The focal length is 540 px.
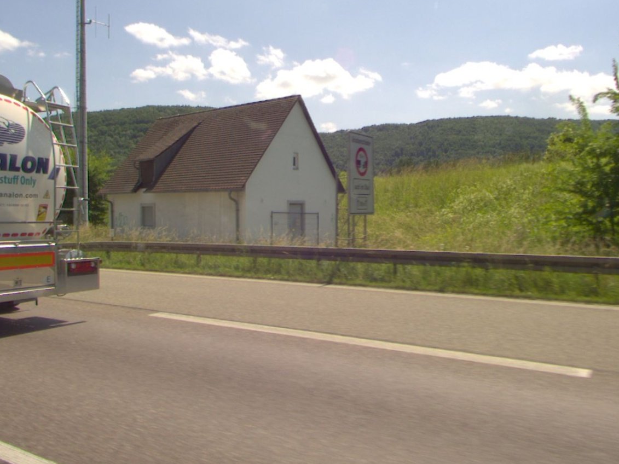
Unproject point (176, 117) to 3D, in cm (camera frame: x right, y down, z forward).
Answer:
(-747, -615, 2992)

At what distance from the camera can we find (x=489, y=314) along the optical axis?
8.48m

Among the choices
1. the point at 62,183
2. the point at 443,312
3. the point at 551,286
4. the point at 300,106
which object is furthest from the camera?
the point at 300,106

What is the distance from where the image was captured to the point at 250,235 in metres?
22.6

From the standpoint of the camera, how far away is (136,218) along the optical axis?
27032 mm

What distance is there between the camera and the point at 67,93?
808cm

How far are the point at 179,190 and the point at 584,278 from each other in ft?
58.8

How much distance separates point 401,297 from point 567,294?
299 cm

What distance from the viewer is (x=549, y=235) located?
49.9ft

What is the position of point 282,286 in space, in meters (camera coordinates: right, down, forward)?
(-0.60, 1.15, 11.77)

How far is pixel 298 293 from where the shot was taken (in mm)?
10873

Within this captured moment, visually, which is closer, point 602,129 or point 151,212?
point 602,129

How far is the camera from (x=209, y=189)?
22954 mm

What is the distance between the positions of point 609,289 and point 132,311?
832 cm

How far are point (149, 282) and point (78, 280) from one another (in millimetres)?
5230

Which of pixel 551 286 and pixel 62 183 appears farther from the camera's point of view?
pixel 551 286

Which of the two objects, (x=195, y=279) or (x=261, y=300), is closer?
(x=261, y=300)

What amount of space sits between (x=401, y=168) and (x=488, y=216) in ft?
41.3

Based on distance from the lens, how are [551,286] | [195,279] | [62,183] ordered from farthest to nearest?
1. [195,279]
2. [551,286]
3. [62,183]

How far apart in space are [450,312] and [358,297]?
6.76 ft

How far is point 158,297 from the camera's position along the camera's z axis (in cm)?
1007

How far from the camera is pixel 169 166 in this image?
1035 inches

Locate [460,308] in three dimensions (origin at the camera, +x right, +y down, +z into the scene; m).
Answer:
(2.52, 1.23, 9.05)
